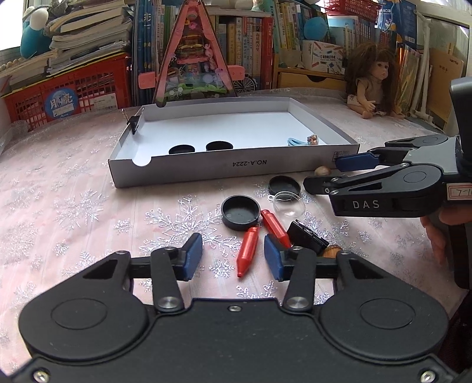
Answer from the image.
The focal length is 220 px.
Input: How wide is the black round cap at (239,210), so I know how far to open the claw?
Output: To fit around the black round cap at (239,210), the fingers should spread 3.3cm.
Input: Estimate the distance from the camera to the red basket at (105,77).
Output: The estimated depth of the red basket at (105,77) from the camera is 40.1cm.
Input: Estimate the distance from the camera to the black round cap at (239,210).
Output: The picture puts the black round cap at (239,210) at a depth of 19.8cm.
